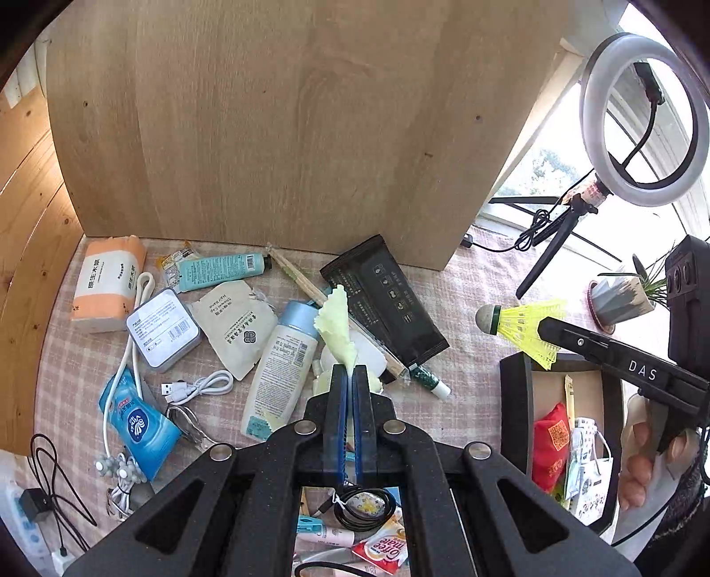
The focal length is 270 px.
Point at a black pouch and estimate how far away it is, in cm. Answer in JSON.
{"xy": [384, 302], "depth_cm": 27.8}
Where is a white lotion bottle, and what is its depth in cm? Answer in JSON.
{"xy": [282, 371], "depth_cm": 23.4}
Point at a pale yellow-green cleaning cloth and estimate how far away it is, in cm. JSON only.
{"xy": [338, 326], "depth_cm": 13.1}
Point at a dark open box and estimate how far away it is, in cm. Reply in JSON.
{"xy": [515, 413], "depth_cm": 26.0}
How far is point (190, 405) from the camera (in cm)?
22.2
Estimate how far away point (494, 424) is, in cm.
27.5
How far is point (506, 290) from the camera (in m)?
0.36
